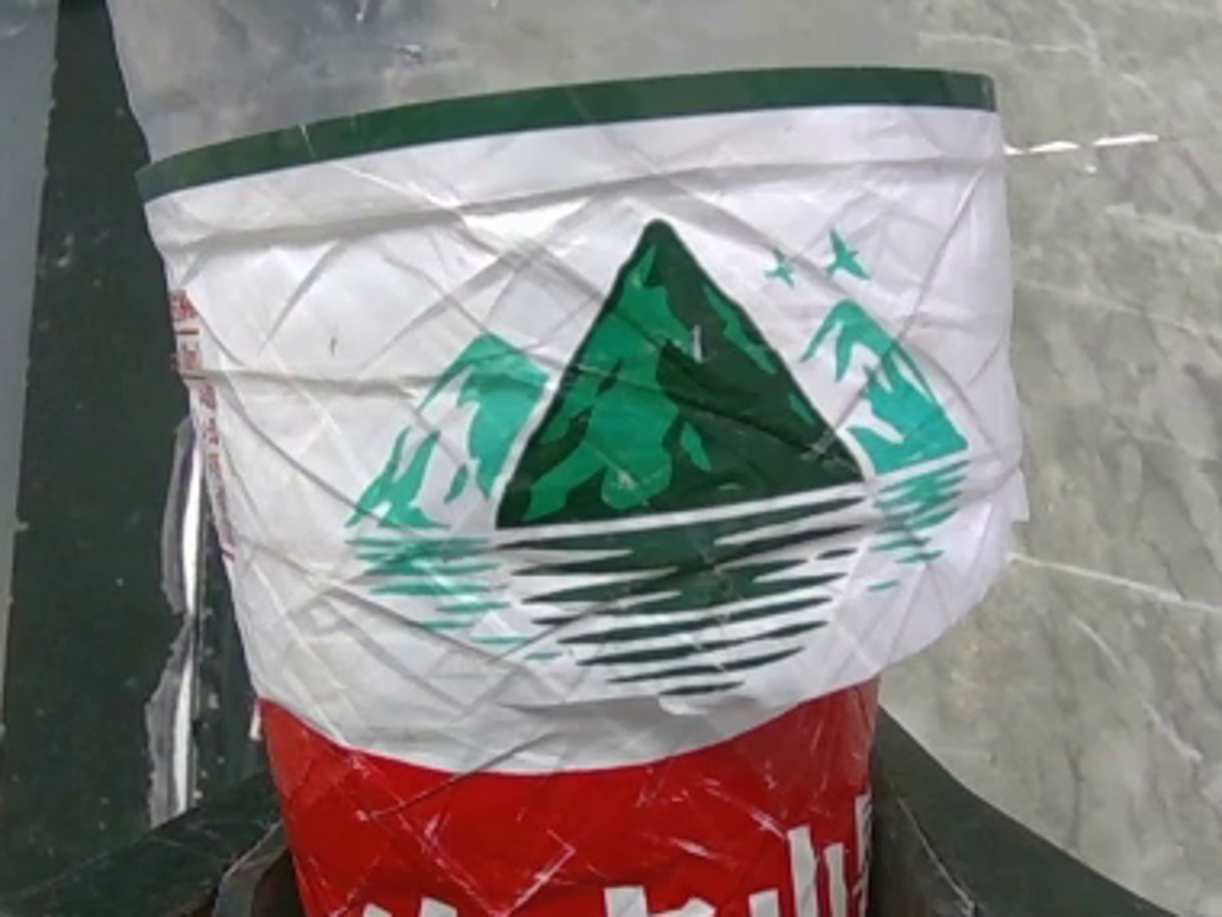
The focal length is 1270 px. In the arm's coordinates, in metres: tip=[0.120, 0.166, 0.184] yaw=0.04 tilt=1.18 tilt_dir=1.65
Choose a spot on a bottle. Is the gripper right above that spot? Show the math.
Bottle: pixel (583, 223)
Where the gripper would land: (622, 713)
Gap right in the image ≈ 0.009 m (measured in the arm's xy plane; from this camera angle, the point appears left of the landing spot)
Gap up in the image ≈ 0.011 m
Image right, in the arm's axes = (cos(yaw), sin(yaw)) = (cos(0.04), sin(0.04)) = (0.999, 0.040)
Image up, in the arm's axes = (-sin(yaw), cos(yaw)) = (-0.040, 0.999)
Move = gap right × image right + gap up × image up = 0.009 × (0.999, 0.040) + 0.011 × (-0.040, 0.999) = (0.009, 0.011) m
Target = tip + move = (0.120, 0.166) + (0.009, 0.011) = (0.129, 0.177) m
Distance to move = √(0.009² + 0.011²) = 0.014 m
Lined up (within 0.02 m)? 0.014 < 0.02, so yes
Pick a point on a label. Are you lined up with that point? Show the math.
Label: pixel (602, 394)
Where the gripper would land: (622, 713)
Gap right in the image ≈ 0.010 m
Gap up in the image ≈ 0.003 m
Image right, in the arm's axes = (cos(yaw), sin(yaw)) = (cos(0.04), sin(0.04)) = (0.999, 0.040)
Image up, in the arm's axes = (-sin(yaw), cos(yaw)) = (-0.040, 0.999)
Move = gap right × image right + gap up × image up = 0.010 × (0.999, 0.040) + 0.003 × (-0.040, 0.999) = (0.010, 0.003) m
Target = tip + move = (0.120, 0.166) + (0.010, 0.003) = (0.130, 0.169) m
Distance to move = √(0.010² + 0.003²) = 0.010 m
Lined up (within 0.02 m)? 0.010 < 0.02, so yes
